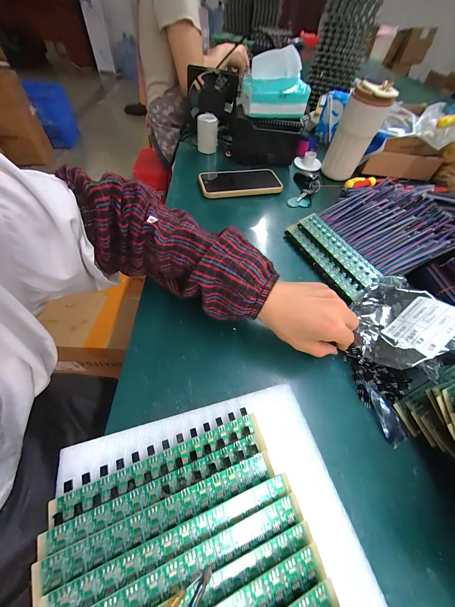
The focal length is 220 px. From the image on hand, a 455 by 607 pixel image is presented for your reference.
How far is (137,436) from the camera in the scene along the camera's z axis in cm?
19.6

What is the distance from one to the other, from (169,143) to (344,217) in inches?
35.68

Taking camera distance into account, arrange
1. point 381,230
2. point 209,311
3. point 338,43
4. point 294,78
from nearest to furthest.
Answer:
point 209,311
point 381,230
point 294,78
point 338,43

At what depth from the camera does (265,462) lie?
0.184m

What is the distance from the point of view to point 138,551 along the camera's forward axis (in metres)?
0.146

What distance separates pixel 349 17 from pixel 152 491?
3.793ft

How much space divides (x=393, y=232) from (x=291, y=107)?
332 mm

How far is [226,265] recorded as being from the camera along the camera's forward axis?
216 mm

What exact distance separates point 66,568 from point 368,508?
230 millimetres

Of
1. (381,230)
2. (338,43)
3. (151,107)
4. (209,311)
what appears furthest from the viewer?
(151,107)

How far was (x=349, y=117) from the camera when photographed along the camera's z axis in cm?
43.2

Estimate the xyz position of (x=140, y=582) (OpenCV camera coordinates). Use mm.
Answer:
(-54, 171, 138)

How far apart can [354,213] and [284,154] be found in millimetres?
271

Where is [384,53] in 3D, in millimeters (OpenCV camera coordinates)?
(820, -1306, 1172)

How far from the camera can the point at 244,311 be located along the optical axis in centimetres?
23.0

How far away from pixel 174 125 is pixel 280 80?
610 millimetres

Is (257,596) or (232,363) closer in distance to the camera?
(257,596)

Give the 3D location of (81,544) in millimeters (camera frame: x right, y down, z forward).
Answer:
(-96, 159, 148)

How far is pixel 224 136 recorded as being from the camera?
565mm

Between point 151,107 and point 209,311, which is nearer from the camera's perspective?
point 209,311

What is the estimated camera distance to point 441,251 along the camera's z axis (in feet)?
1.040

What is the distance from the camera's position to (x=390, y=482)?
0.205 m
